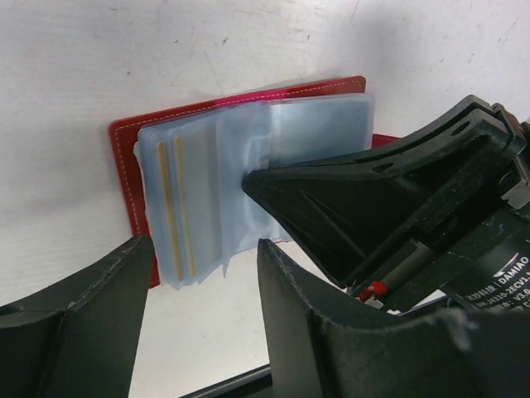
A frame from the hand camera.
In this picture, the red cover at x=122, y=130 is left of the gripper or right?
left
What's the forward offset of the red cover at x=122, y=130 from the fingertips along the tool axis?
~5.7 cm
